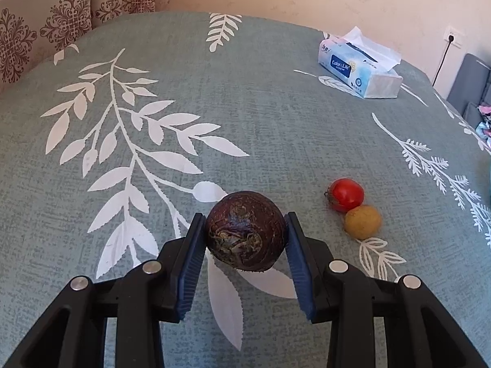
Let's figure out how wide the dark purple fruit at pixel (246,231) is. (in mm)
37
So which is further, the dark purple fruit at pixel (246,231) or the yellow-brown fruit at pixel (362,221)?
yellow-brown fruit
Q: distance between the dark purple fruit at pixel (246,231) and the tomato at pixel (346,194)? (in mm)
99
